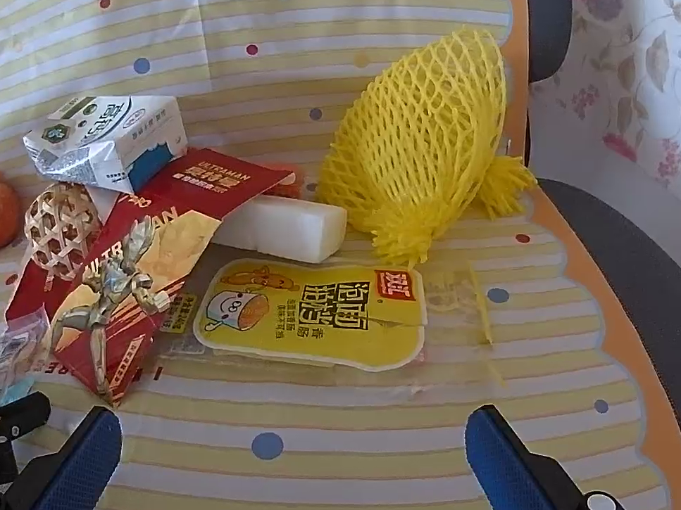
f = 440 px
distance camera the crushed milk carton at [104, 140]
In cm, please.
23.5 centimeters

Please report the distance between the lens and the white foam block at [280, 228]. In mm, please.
259 millimeters

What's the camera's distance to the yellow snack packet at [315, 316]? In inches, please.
9.2 inches

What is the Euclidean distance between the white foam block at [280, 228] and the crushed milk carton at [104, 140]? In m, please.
0.122 meters

